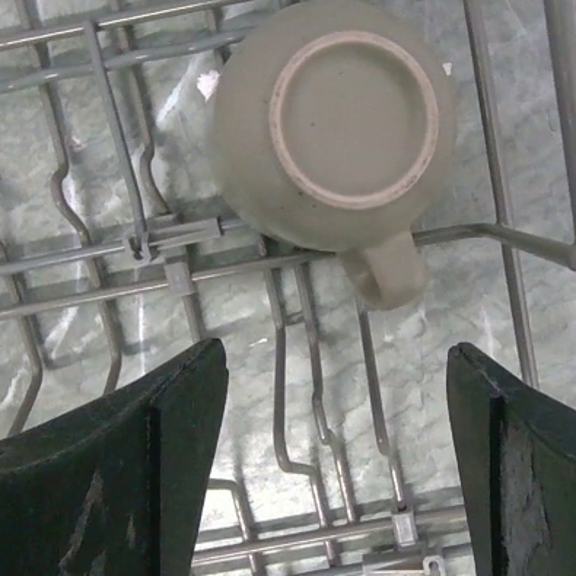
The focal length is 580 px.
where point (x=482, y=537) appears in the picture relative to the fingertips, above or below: below
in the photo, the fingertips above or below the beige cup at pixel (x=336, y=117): below
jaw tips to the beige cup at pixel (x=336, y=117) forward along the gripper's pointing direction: 2.9 centimetres
